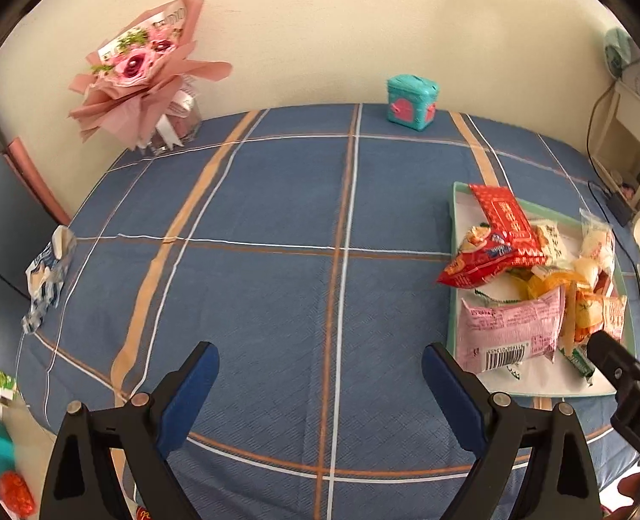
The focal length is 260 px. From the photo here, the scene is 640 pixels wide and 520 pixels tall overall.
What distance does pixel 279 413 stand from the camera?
0.605ft

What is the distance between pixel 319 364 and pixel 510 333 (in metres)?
0.15

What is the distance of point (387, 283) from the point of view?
0.798 ft

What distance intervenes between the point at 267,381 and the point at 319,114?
1.511 ft

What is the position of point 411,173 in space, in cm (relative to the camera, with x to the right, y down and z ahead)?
(12.3, -11.8, 32.6)

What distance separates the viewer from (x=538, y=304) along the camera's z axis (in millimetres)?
142

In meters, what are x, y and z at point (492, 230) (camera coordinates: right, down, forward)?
(0.151, -0.027, 0.194)

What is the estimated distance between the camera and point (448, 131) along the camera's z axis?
0.39 metres

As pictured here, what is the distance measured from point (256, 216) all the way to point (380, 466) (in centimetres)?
29.1

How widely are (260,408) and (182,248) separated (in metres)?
0.21

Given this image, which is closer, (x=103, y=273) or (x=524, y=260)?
(x=524, y=260)

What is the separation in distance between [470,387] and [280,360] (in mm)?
171

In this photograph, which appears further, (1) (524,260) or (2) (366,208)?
(2) (366,208)

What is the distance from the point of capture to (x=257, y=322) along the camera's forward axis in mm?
234

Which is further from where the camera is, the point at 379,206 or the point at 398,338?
the point at 379,206

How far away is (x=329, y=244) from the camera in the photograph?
0.28 m

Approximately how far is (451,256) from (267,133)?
37.0cm

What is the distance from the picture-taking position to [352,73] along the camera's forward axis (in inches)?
17.86

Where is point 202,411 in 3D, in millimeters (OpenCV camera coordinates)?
(-105, 133, 188)

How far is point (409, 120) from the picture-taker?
0.39m

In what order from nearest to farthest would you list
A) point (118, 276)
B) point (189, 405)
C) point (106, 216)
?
point (189, 405) < point (118, 276) < point (106, 216)

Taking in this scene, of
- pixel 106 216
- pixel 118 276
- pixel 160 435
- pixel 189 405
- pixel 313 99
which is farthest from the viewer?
pixel 313 99

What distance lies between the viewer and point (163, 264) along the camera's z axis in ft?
0.94
